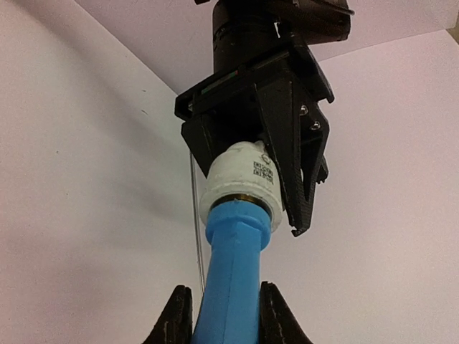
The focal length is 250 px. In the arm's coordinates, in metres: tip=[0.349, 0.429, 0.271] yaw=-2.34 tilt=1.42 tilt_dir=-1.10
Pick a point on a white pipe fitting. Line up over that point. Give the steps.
White pipe fitting: pixel (240, 175)
Spot straight below the gripper: (10, 291)
Gap right in the image ≈ -0.023 m, after correcting for the viewing angle (in raw pixels, the point is right of the landing spot)
Gap up in the image ≈ 0.042 m
Image right, in the arm's axes = (cos(yaw), sin(yaw)) = (cos(-2.34), sin(-2.34)) = (-0.696, -0.718)
Image up, in the arm's axes = (-sin(yaw), cos(yaw)) = (0.718, -0.696)
Move = gap right × image right + gap up × image up = -0.023 × (-0.696, -0.718) + 0.042 × (0.718, -0.696) = (0.046, -0.013) m
Goal = tip + move = (0.349, 0.429) + (0.046, -0.013) = (0.395, 0.416) m
Distance to move = √(0.046² + (-0.013)²) = 0.048 m
Lined up before moving (within 0.02 m)? 0.048 ≥ 0.02, so no
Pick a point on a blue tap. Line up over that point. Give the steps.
Blue tap: pixel (233, 287)
Spot straight below the gripper: (10, 291)
Gap right in the image ≈ -0.025 m, after correcting for the viewing angle (in raw pixels, the point is right of the landing spot)
Gap up in the image ≈ -0.005 m
Image right, in the arm's axes = (cos(yaw), sin(yaw)) = (cos(-2.34), sin(-2.34)) = (-0.696, -0.718)
Image up, in the arm's axes = (-sin(yaw), cos(yaw)) = (0.718, -0.696)
Move = gap right × image right + gap up × image up = -0.025 × (-0.696, -0.718) + (-0.005) × (0.718, -0.696) = (0.014, 0.021) m
Goal = tip + move = (0.349, 0.429) + (0.014, 0.021) = (0.363, 0.450) m
Distance to move = √(0.014² + 0.021²) = 0.025 m
Lined up before moving (within 0.02 m)? 0.025 ≥ 0.02, so no
